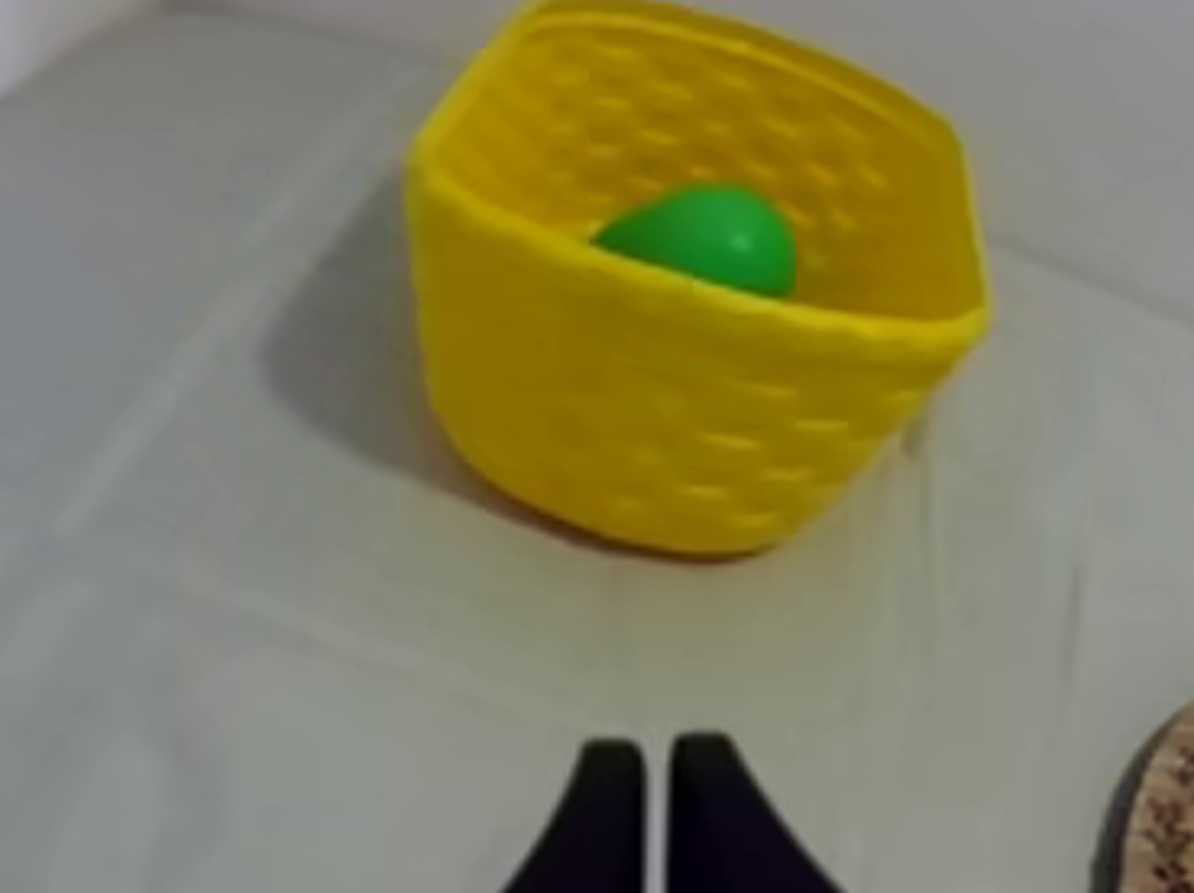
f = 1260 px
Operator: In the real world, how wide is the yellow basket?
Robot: 17.5 cm
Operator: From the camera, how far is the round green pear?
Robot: 47.6 cm
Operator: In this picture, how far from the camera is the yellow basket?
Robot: 37.9 cm
